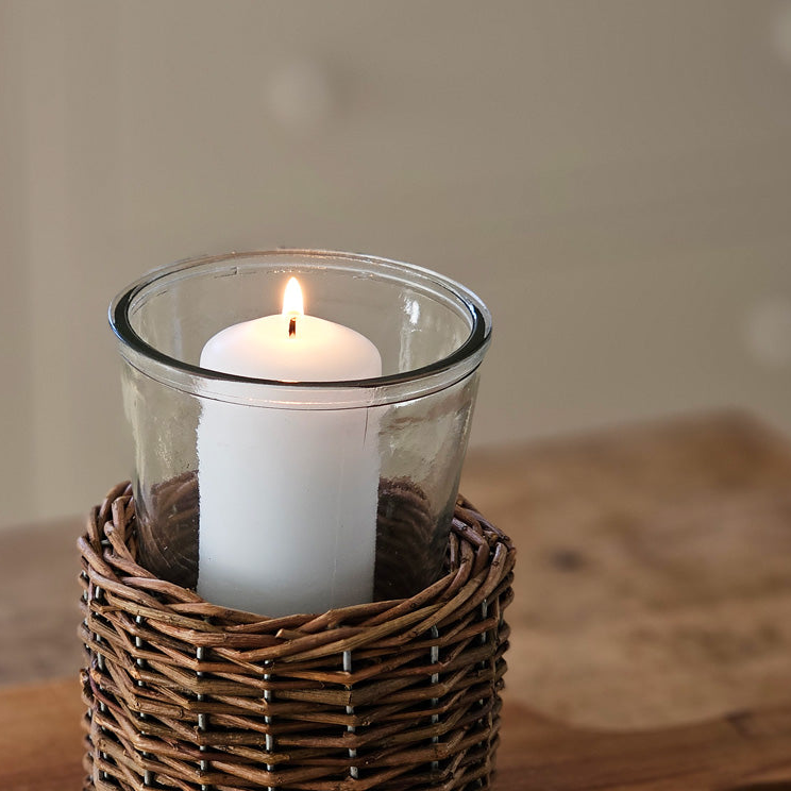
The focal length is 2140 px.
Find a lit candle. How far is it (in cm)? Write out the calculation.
Position in the image: (286, 472)
Edges: (283, 612), (292, 278)
Size in pixels = √((292 − 283)² + (612 − 278)²) = 334 px
Real size ≈ 12.0 cm
Depth = focal length × real size ÷ size in pixels = 2140 × 12.0 ÷ 334 = 76.9 cm
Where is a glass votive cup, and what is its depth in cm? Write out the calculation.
Position in the image: (299, 441)
Edges: (139, 559), (471, 295)
Size in pixels = √((471 − 139)² + (559 − 295)²) = 424 px
Real size ≈ 15.5 cm
Depth = focal length × real size ÷ size in pixels = 2140 × 15.5 ÷ 424 = 78.2 cm
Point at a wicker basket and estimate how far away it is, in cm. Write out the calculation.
Position in the image: (289, 734)
Edges: (88, 734), (497, 734)
Size in pixels = 497 − 88 = 409 px
Real size ≈ 14.9 cm
Depth = focal length × real size ÷ size in pixels = 2140 × 14.9 ÷ 409 = 78.0 cm
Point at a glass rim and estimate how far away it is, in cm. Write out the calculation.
Position in the image: (325, 261)
Edges: (108, 315), (491, 331)
Size in pixels = √((491 − 108)² + (331 − 315)²) = 383 px
Real size ≈ 13.8 cm
Depth = focal length × real size ÷ size in pixels = 2140 × 13.8 ÷ 383 = 77.1 cm
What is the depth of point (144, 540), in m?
0.813
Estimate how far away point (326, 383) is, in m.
0.730
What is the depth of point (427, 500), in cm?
79.0
